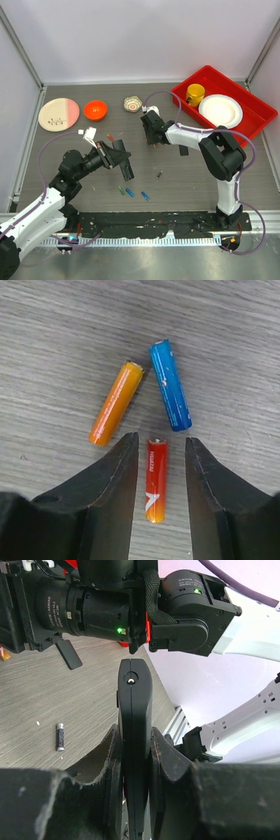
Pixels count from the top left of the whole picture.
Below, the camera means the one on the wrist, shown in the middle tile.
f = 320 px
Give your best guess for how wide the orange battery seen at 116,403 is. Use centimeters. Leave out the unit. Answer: 1.0
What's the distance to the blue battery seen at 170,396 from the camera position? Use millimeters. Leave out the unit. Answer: 145
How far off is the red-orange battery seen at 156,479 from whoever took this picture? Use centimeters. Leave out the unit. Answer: 15.4
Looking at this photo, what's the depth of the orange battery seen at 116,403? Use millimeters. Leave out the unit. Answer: 144
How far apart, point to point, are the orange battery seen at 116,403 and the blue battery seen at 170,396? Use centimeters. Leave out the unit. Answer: 2.5
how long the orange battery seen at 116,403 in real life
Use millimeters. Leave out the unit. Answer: 42
